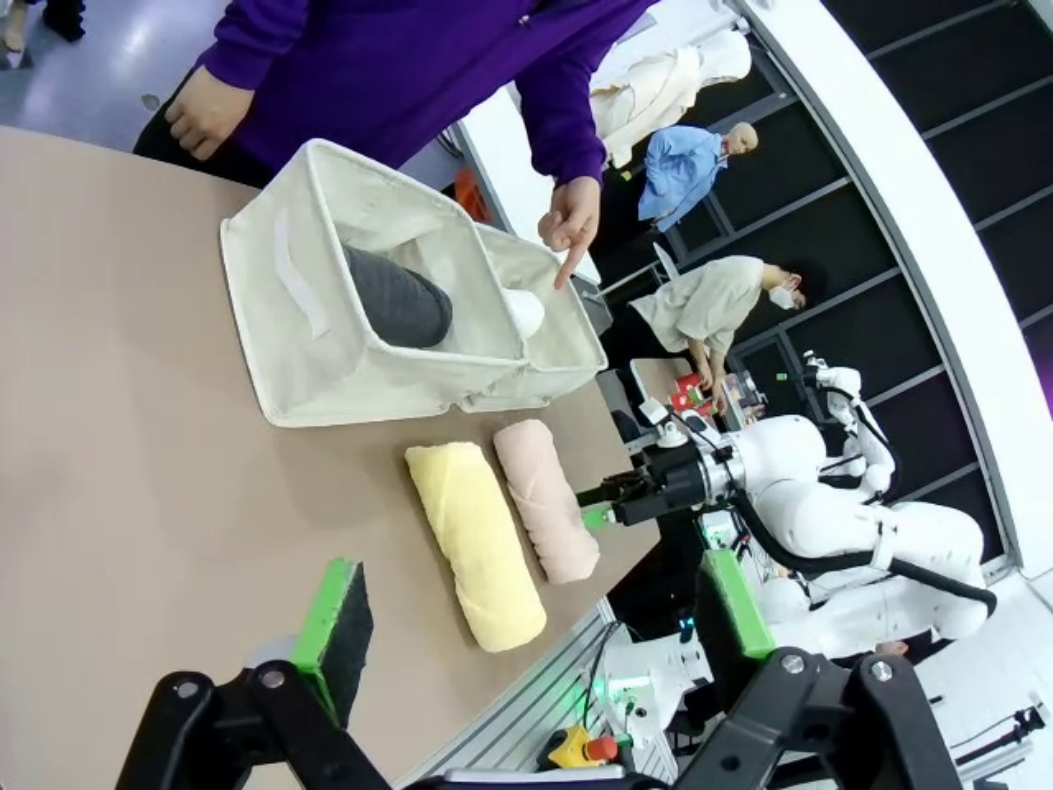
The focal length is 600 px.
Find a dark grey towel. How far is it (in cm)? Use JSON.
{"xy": [395, 297], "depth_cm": 58.9}
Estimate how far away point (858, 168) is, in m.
3.319
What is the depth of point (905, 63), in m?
2.971
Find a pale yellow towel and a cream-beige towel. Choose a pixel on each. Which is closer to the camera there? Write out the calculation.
Pale yellow towel: pixel (477, 547), depth: about 57.0 cm
Cream-beige towel: pixel (547, 492), depth: about 74.2 cm
Comparison: 57.0 < 74.2
Answer: pale yellow towel
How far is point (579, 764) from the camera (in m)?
0.766
